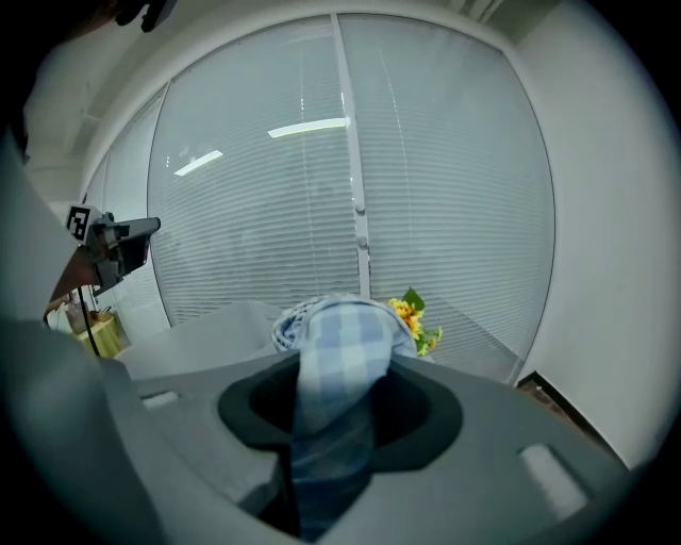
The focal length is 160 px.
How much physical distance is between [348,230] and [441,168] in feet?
1.33

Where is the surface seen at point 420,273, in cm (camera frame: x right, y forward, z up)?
(28.2, 54.1, -0.8)

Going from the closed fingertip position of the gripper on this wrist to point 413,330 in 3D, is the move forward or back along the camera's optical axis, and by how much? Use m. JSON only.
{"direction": "forward", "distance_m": 0.266}

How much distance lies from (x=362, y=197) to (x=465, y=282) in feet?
1.68

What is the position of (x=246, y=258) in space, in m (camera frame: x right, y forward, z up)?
(-0.366, 0.561, 0.048)

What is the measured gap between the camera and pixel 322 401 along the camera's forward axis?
72 mm

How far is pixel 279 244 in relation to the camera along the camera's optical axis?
0.55m

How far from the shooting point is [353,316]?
0.10 metres

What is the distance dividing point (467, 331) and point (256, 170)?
108.5 centimetres

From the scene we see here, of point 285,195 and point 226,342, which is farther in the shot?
point 285,195

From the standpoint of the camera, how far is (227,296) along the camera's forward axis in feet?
1.96

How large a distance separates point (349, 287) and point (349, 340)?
485mm

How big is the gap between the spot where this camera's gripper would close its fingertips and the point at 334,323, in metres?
0.02

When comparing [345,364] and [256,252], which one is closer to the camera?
[345,364]

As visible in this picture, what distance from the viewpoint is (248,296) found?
59.3cm

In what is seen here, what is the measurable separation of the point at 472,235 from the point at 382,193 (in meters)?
0.39

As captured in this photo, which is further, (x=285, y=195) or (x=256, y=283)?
(x=256, y=283)

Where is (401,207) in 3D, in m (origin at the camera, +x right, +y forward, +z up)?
(0.198, 0.496, 0.212)

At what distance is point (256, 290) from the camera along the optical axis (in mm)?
586

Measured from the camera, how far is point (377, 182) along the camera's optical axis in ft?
1.58

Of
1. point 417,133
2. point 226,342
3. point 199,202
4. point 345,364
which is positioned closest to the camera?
point 345,364

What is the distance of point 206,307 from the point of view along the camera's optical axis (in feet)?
2.02

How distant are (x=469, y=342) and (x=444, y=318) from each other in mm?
224

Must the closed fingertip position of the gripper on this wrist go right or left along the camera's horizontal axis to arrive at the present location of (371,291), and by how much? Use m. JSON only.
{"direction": "right", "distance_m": 0.112}

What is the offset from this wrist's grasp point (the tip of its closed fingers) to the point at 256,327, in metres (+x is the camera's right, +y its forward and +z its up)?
(-0.227, 0.291, -0.102)

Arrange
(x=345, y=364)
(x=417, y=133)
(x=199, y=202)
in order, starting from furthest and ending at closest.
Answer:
(x=199, y=202) > (x=417, y=133) > (x=345, y=364)

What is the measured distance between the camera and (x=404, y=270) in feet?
1.77
